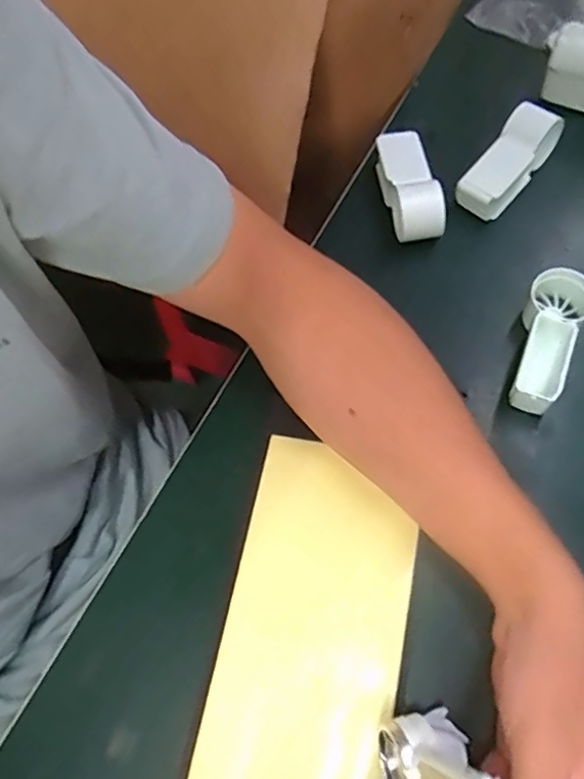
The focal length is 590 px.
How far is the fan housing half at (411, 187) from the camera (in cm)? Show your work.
Opposite edges: (397, 131), (425, 240)
True size: about 8.3 cm
Apparent size = sqrt((425 - 397)^2 + (240 - 131)^2) = 113 px
Depth = focal length * true size / apparent size = 590 * 8.3 / 113 = 43.3 cm
